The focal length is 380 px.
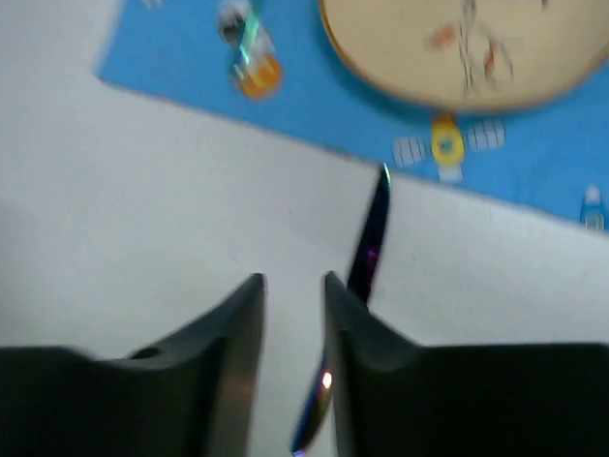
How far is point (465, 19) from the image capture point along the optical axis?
0.249 m

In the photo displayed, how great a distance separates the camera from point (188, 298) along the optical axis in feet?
0.982

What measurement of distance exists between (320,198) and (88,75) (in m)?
0.234

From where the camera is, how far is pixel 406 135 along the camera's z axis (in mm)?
263

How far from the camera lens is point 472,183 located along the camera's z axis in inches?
9.90

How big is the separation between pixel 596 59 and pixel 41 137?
422 mm

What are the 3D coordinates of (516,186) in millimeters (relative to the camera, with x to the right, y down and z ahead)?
(137, -27, 245)

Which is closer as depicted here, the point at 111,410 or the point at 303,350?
the point at 111,410

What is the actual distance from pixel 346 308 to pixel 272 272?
184mm

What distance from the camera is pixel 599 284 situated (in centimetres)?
23.2

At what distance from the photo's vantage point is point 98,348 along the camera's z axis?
12.45 inches

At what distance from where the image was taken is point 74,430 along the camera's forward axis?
0.034m

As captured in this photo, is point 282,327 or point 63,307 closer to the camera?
point 282,327

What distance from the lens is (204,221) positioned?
299 mm

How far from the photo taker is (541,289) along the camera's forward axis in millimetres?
240

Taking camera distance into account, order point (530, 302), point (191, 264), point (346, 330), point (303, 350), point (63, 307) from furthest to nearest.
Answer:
point (63, 307), point (191, 264), point (303, 350), point (530, 302), point (346, 330)

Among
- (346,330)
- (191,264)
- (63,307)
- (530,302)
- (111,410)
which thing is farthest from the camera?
(63,307)

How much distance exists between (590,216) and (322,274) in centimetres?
17.4

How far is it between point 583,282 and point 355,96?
0.192m

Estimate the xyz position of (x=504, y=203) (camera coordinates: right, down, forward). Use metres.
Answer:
(0.130, -0.016, 0.246)

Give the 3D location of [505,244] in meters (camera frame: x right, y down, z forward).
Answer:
(0.131, 0.010, 0.247)

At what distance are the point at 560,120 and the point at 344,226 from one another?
0.153 m

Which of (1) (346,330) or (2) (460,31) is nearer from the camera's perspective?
(1) (346,330)
